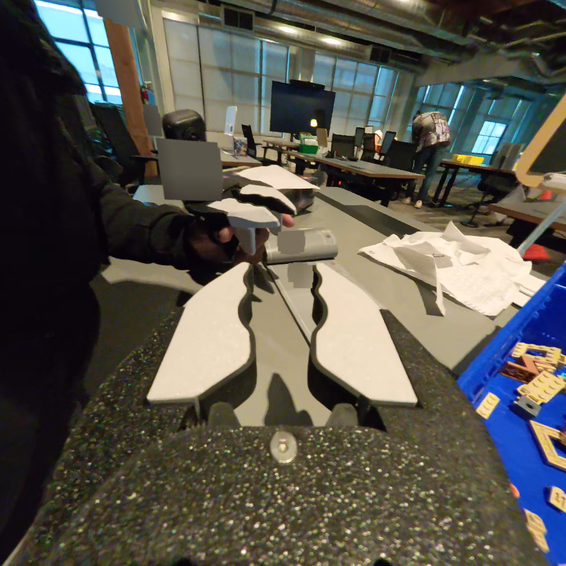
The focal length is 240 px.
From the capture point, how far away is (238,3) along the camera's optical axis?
397.6 centimetres

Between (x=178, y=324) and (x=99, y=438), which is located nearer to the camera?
(x=99, y=438)

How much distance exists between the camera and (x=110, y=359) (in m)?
0.22

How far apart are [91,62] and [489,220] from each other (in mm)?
7537

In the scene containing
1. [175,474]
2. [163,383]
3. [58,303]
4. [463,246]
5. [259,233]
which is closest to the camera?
[175,474]

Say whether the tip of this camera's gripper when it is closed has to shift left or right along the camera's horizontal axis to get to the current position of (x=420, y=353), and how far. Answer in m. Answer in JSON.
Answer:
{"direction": "right", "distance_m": 0.044}

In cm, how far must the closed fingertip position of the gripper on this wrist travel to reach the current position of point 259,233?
18.5

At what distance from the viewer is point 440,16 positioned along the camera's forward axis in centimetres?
420.3

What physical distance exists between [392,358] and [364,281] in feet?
1.03

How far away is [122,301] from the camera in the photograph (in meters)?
0.29

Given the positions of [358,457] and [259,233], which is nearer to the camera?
[358,457]

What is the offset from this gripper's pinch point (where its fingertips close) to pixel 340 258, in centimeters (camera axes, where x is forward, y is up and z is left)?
(29.3, 3.5, -10.5)

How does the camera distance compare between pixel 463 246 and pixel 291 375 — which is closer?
pixel 291 375

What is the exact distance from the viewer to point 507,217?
3.93 meters

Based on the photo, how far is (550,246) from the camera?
1.28m

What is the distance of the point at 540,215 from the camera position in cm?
127.7

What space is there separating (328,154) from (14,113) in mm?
3876

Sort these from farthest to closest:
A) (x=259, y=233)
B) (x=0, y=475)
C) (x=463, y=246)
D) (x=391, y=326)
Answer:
(x=463, y=246) > (x=259, y=233) > (x=0, y=475) > (x=391, y=326)

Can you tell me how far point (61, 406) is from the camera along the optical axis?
0.18 m

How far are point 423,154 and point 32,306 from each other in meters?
4.71

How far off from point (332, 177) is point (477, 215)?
2.68 metres

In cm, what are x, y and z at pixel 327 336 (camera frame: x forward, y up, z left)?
(8.2, -1.8, -1.5)

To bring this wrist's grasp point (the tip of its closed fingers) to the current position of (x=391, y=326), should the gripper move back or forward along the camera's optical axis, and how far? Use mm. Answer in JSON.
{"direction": "back", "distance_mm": 58}

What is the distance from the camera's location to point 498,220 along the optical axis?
12.064ft

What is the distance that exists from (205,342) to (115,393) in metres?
0.03

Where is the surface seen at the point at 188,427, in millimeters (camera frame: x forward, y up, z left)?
(60, -37, 24)

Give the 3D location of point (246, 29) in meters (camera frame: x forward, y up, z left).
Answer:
(4.796, 5.129, 0.747)
